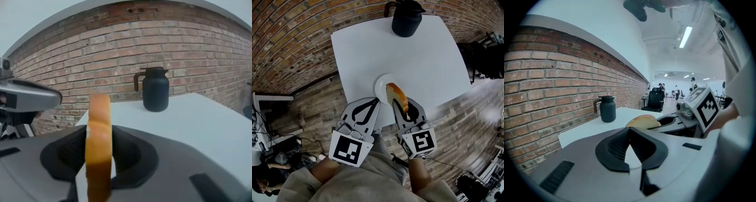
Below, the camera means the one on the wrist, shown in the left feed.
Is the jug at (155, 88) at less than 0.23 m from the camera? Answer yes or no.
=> no
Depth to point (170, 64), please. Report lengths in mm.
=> 529
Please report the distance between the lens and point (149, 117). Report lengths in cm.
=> 40.7
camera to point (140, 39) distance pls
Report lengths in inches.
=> 18.2
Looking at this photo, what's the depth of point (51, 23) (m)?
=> 0.293
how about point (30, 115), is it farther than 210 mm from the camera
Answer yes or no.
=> no
